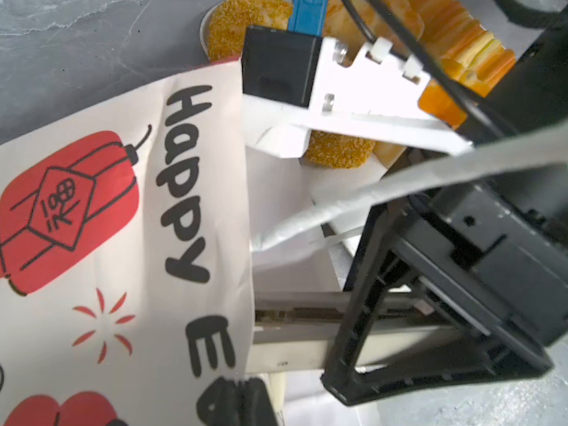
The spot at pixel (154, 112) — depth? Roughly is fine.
6 inches.
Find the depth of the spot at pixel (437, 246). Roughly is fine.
5 inches.
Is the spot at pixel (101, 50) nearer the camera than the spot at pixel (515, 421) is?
No.
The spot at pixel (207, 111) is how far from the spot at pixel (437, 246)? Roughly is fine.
3 inches.
